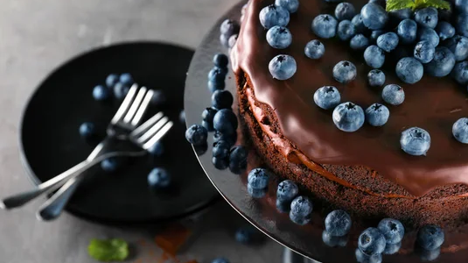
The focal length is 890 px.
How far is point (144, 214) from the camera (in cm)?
63.8
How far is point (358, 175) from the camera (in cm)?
50.0
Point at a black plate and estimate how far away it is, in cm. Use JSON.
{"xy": [80, 107], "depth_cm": 69.7}
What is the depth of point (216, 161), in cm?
53.8
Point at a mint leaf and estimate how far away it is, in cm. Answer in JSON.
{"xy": [108, 250], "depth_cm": 65.4}
